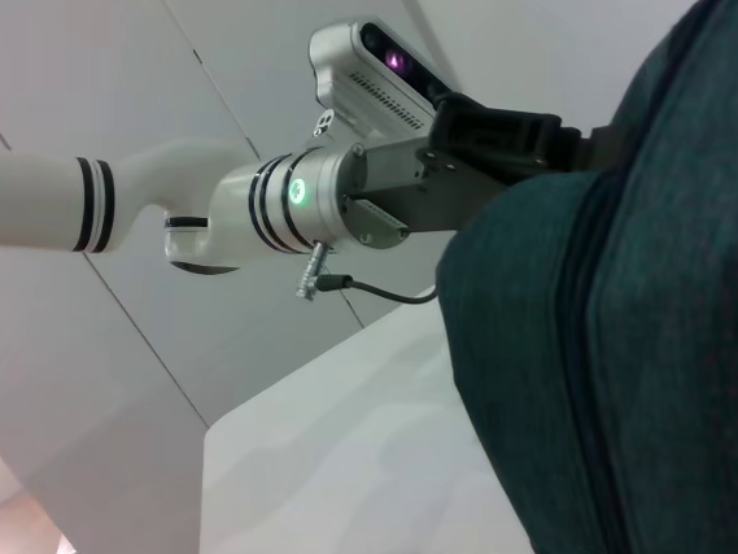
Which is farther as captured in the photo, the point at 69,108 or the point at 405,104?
the point at 69,108

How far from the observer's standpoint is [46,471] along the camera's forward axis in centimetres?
150.5

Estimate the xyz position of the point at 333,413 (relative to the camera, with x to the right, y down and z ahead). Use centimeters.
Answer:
(-2.8, 10.9, 62.8)

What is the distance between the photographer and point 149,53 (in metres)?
1.250

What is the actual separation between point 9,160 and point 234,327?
1.015 m

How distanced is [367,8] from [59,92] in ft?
1.658

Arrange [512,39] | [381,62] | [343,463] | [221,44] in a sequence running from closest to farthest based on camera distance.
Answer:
[381,62] → [343,463] → [512,39] → [221,44]

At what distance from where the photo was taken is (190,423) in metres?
1.505

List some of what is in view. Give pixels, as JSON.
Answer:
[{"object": "bag", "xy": [643, 356]}]

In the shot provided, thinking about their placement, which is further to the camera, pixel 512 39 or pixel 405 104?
pixel 512 39

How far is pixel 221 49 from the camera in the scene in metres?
1.258

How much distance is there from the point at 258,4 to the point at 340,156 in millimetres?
928

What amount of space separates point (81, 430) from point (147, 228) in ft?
1.366

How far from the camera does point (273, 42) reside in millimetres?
1260

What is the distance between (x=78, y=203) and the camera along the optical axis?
1.518 feet

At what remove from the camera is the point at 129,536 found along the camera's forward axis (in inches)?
62.18

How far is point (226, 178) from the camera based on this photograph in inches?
18.79

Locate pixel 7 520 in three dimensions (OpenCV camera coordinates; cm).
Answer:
(-133.9, 90.3, 292.9)
